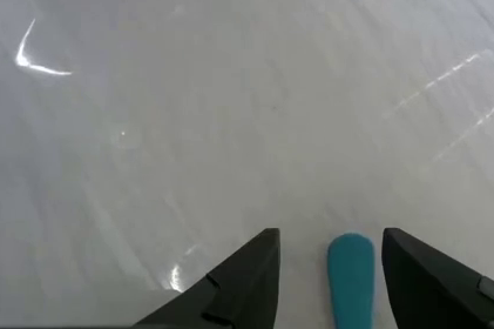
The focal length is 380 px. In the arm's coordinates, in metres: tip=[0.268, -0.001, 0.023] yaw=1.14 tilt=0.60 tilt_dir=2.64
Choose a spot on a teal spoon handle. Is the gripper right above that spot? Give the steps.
Teal spoon handle: at (350, 291)
Where the gripper would land: (328, 255)
Error right in the picture ≈ 0.007 m
Error up in the picture ≈ -0.013 m
Picture right, in the arm's axes = (cos(yaw), sin(yaw)) = (cos(1.14), sin(1.14)) = (0.418, 0.909)
Picture up, in the arm's axes = (-sin(yaw), cos(yaw)) = (-0.909, 0.418)
Move = error right × picture right + error up × picture up = 0.007 × (0.418, 0.909) + (-0.013) × (-0.909, 0.418) = (0.015, 0.001) m
Target = tip + move = (0.268, -0.001) + (0.015, 0.001) = (0.283, 0.000) m
Distance to move = √(0.015² + 0.001²) = 0.015 m
Lined up (within 0.02 m)? 0.015 < 0.02, so yes
